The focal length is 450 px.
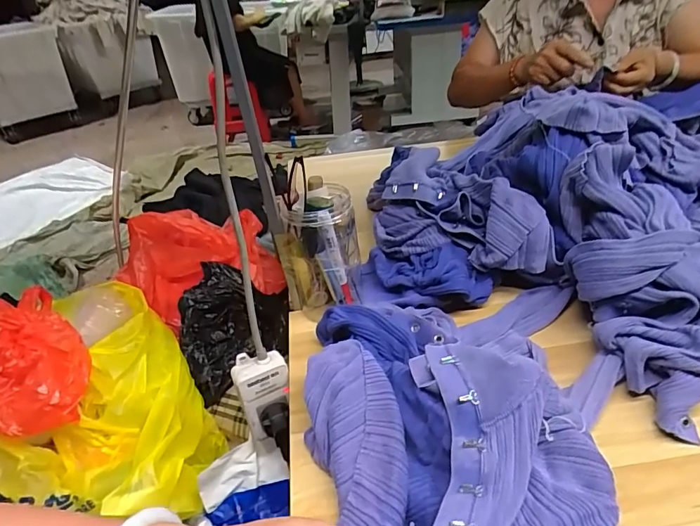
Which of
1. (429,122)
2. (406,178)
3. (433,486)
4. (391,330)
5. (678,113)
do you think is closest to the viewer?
(433,486)

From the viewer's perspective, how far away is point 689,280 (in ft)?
1.41

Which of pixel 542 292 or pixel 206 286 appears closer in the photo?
pixel 542 292

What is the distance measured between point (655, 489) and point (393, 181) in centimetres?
46.1

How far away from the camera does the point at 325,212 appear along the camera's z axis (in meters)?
0.49

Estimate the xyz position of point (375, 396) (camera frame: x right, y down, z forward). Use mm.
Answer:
(23, 120, 408)

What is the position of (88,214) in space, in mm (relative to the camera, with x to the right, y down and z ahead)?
(-1429, -264, 2490)

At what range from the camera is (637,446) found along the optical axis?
39.8 centimetres

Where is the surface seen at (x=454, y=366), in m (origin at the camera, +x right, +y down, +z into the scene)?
(0.090, 0.089, 0.393)

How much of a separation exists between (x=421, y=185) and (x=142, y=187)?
243.9 cm

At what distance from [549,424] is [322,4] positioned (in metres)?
2.63

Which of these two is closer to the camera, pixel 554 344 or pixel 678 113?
pixel 554 344

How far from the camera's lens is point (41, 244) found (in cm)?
225.4

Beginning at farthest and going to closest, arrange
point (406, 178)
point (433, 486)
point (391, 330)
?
1. point (406, 178)
2. point (391, 330)
3. point (433, 486)

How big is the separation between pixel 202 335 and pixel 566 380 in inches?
19.31

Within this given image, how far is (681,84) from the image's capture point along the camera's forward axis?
863mm

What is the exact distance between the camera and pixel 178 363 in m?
0.63

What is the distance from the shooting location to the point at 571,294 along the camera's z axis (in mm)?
543

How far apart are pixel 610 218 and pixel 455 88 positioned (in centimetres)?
64.6

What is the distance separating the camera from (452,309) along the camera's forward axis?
0.55 m

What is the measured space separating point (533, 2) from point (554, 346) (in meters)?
0.77

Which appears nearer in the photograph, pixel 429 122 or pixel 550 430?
pixel 550 430

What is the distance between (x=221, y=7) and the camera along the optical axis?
0.43 metres
